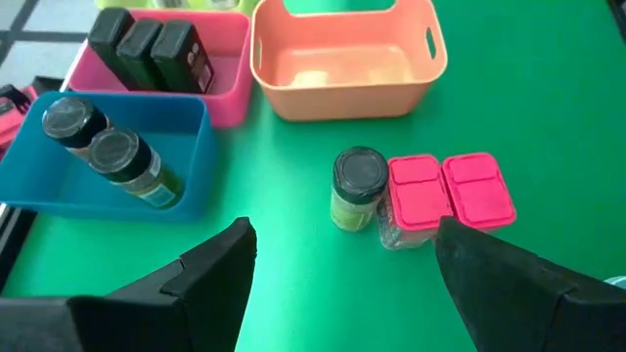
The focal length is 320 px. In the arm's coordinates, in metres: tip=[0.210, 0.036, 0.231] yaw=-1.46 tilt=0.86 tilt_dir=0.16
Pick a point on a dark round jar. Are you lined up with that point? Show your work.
Dark round jar: at (357, 186)
Where the gripper would land, going straight down: (342, 315)
Error right in the picture ≈ 0.015 m
Error up in the picture ≈ 0.080 m
Picture right, in the arm's axes = (cos(yaw), sin(yaw)) = (cos(-1.46), sin(-1.46)) = (0.111, -0.994)
Picture up, in the arm's axes = (-sin(yaw), cos(yaw)) = (0.994, 0.111)
Move = error right × picture right + error up × picture up = 0.015 × (0.111, -0.994) + 0.080 × (0.994, 0.111) = (0.081, -0.006) m
Goal = tip + move = (0.210, 0.036) + (0.081, -0.006) = (0.291, 0.030) m
Length of the move = √(0.081² + (-0.006)²) = 0.081 m
Lined up (within 0.02 m)? 0.081 ≥ 0.02, so no
